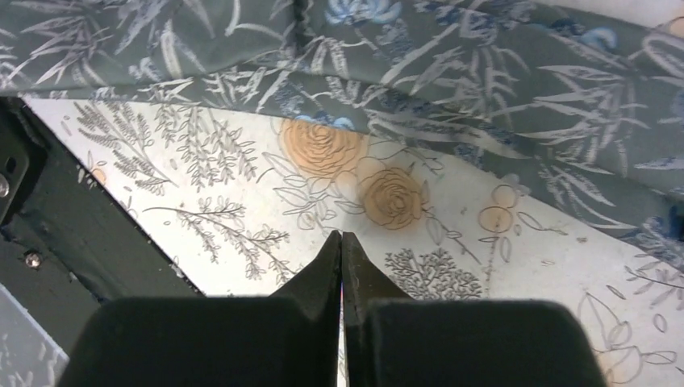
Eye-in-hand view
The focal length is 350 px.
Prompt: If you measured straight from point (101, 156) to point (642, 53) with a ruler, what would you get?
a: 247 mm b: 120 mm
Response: a

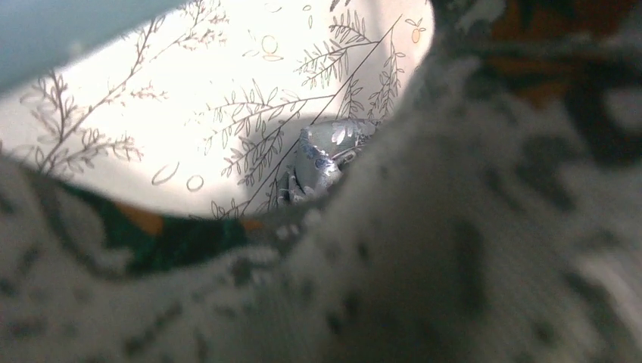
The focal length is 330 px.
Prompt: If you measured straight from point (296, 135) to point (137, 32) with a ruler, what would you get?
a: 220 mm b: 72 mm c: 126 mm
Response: b

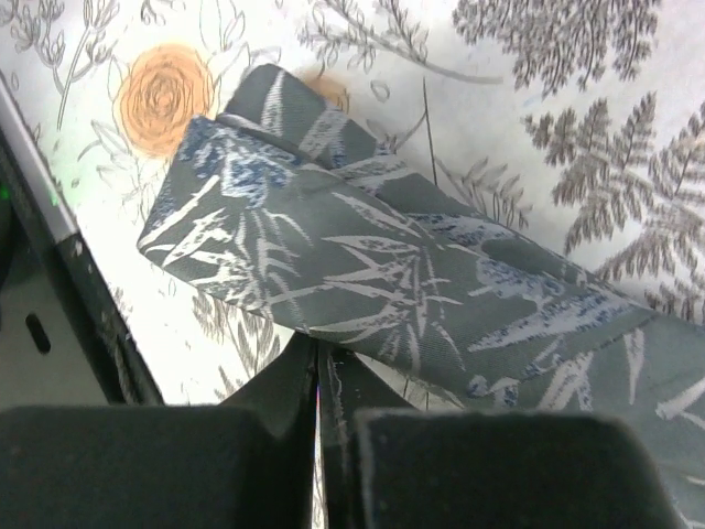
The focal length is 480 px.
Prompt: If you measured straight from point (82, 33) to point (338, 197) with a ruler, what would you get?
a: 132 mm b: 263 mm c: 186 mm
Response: a

